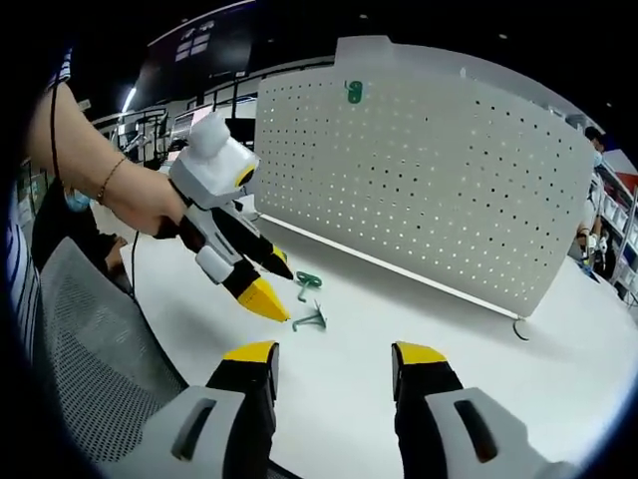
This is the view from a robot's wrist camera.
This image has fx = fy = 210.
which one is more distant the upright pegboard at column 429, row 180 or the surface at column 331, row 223 the surface at column 331, row 223
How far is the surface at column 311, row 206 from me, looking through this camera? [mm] about 448mm
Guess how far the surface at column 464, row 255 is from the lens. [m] about 0.311m
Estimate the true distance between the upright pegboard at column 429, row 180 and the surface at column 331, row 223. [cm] about 21.5cm
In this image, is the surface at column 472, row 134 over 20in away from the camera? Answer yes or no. no
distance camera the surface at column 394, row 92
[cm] about 26.6cm
